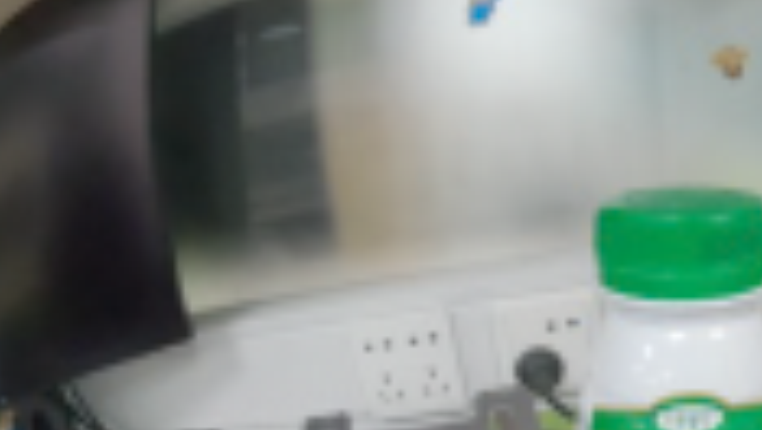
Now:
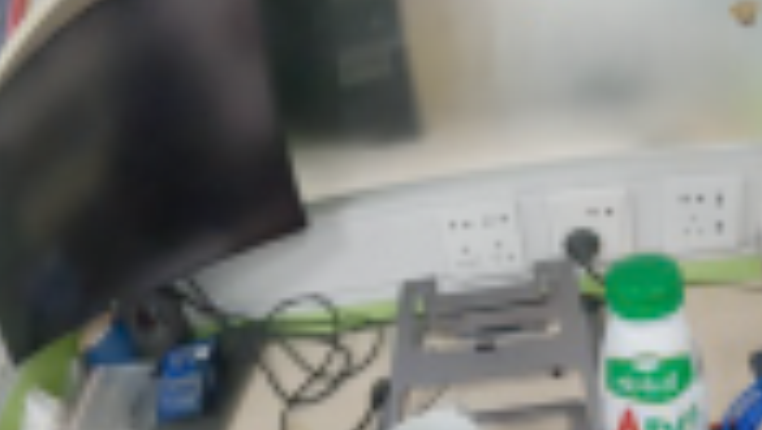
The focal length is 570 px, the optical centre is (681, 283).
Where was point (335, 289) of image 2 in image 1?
[234, 426]
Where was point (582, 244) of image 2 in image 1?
[540, 369]
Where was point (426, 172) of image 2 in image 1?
[337, 278]
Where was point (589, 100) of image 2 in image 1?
[541, 181]
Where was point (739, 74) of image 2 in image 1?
[726, 143]
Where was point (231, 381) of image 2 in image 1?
out of view
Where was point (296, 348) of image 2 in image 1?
out of view
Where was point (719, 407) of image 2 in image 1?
out of view
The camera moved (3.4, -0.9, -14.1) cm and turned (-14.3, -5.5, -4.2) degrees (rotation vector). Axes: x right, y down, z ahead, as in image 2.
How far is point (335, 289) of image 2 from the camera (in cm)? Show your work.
Same point in image 1: (234, 426)
Lens distortion: too large to triangulate
Estimated depth ≈ 57.9 cm
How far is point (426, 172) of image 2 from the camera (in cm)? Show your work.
Same point in image 1: (337, 278)
Lens distortion: too large to triangulate
Estimated depth ≈ 56.4 cm
